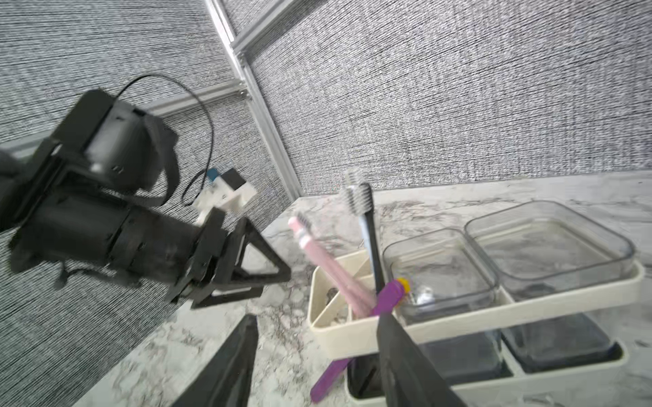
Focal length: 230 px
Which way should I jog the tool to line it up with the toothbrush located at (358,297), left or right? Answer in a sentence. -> With the gripper as reference, the toothbrush located at (358,297) sits to the right.
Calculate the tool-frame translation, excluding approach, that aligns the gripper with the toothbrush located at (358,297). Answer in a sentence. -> The in-plane displacement from the gripper axis to the toothbrush located at (358,297) amounts to 3.2 cm to the right and 6.0 cm down.
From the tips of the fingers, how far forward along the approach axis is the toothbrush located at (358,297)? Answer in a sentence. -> Along where the gripper points, the separation between its tips and the toothbrush located at (358,297) is 6.7 cm.
